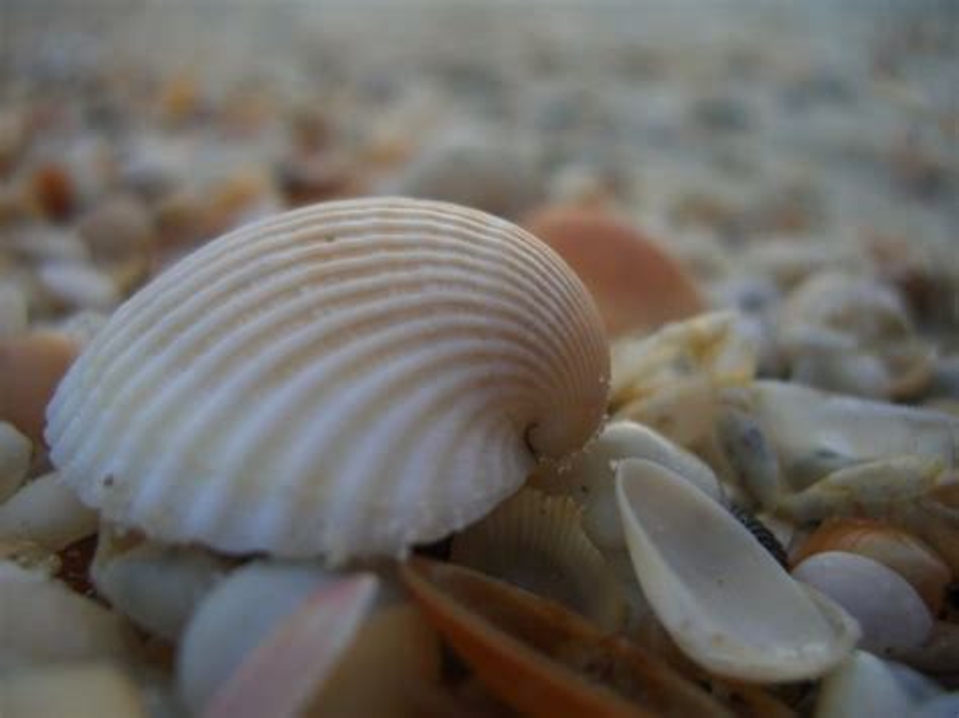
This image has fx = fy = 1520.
> What's the overall length of the shell debris on sand at 334,381 in centimeters?
2.8
> In this picture, how far from the camera is the shell debris on sand at 334,381 in centimeters?
7.4
